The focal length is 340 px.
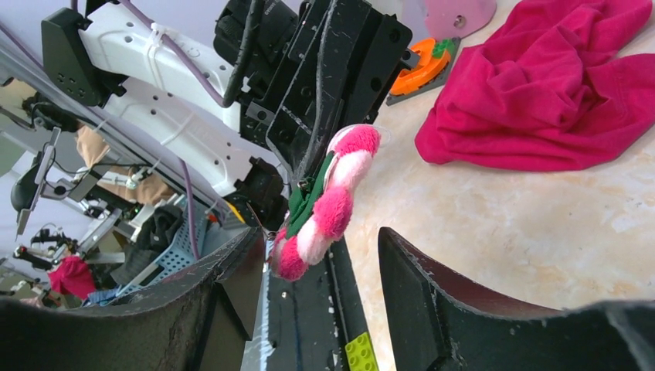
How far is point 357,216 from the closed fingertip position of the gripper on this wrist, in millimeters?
361

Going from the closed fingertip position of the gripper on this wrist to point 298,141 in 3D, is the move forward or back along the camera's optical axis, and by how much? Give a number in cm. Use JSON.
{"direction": "forward", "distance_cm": 3.8}

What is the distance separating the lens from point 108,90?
0.39m

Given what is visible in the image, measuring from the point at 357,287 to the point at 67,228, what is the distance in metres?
3.59

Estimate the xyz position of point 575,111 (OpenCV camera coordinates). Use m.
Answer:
(0.217, -0.067, 0.290)

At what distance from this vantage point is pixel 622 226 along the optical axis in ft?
0.85

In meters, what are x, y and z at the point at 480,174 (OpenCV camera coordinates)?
(0.180, -0.016, 0.391)

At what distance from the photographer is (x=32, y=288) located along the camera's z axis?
2678mm

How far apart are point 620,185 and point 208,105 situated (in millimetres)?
389

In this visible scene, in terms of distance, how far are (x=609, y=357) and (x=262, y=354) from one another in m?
0.47

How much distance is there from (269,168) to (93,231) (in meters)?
3.03

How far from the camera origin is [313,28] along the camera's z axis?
19.3 centimetres

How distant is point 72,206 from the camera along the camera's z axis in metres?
3.06

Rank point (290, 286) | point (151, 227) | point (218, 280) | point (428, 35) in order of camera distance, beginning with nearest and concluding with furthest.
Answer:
point (218, 280) < point (290, 286) < point (428, 35) < point (151, 227)

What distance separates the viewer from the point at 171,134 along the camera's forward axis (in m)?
0.44

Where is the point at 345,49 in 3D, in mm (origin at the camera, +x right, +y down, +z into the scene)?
(10, -77, 186)

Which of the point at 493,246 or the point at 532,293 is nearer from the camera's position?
the point at 532,293

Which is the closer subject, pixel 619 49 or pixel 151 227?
pixel 619 49

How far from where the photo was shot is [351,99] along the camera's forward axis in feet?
0.60

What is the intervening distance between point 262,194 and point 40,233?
11.054 feet

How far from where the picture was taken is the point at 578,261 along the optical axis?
0.869 ft

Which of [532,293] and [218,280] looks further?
[532,293]

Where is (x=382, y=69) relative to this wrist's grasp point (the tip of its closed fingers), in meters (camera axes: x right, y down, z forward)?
(0.036, -0.089, 0.044)

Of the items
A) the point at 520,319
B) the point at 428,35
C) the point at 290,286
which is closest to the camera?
the point at 520,319

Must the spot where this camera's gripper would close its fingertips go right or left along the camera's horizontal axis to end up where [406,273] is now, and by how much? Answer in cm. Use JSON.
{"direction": "right", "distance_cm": 2.7}

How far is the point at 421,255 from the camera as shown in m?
0.11

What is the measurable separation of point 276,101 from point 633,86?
13.05 inches
